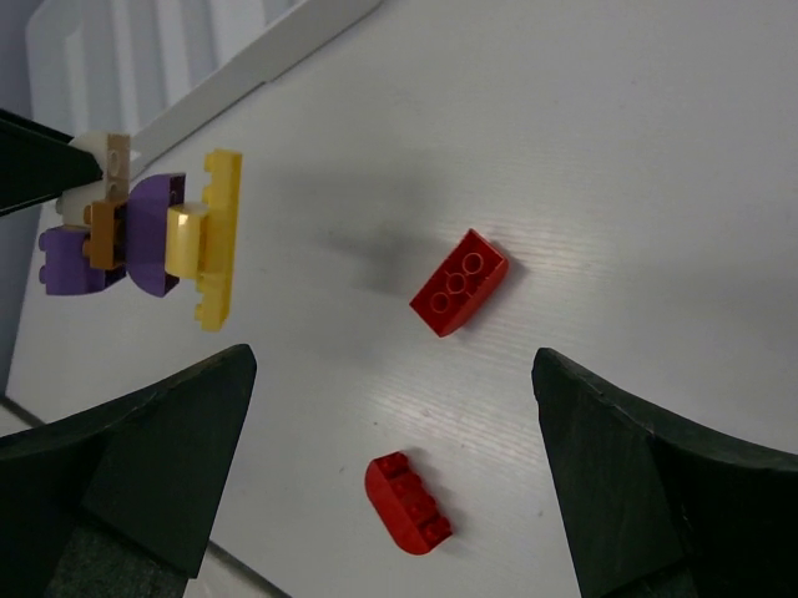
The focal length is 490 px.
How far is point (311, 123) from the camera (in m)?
0.40
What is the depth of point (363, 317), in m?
0.36
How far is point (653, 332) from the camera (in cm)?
26.4
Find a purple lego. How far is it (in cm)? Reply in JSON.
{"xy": [158, 192], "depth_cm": 24.0}
